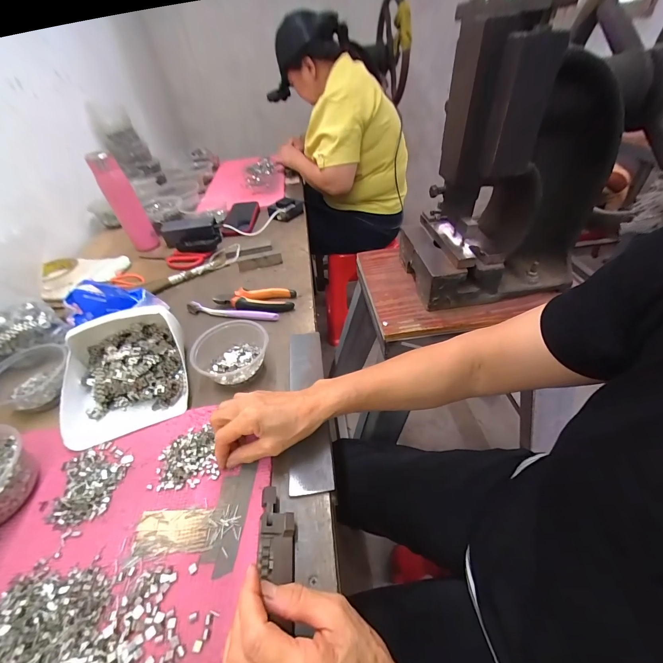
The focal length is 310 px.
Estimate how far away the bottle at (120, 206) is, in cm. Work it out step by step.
Edges: (95, 151), (152, 250)
True span across the view: about 27.4 cm
Apparent span = sqrt((152 - 95)^2 + (250 - 151)^2) = 114 px
Depth = focal length * true span / apparent span = 310 * 27.4 / 114 = 74.5 cm
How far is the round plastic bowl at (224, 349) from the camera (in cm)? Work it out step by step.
Edges: (190, 353), (265, 353)
True span across the view: about 11.3 cm
Apparent span = 265 - 190 = 75 px
Depth = focal length * true span / apparent span = 310 * 11.3 / 75 = 46.7 cm
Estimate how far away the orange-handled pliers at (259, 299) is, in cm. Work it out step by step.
Edges: (212, 298), (295, 298)
True span across the view: about 15.4 cm
Apparent span = 295 - 212 = 83 px
Depth = focal length * true span / apparent span = 310 * 15.4 / 83 = 57.5 cm
